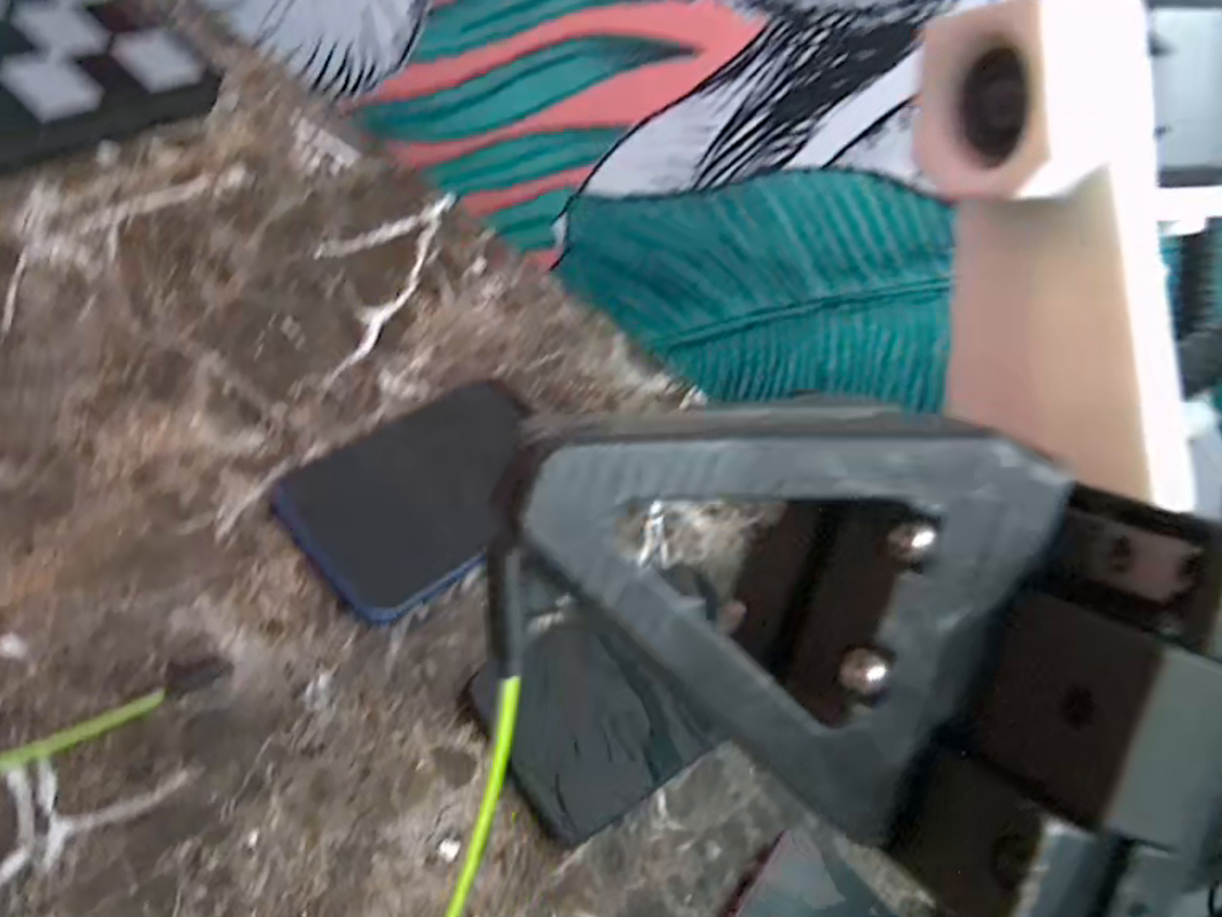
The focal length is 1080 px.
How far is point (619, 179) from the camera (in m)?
0.667
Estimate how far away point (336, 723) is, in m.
0.385
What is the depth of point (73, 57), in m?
0.511
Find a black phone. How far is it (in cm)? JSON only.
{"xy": [387, 509], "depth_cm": 45.1}
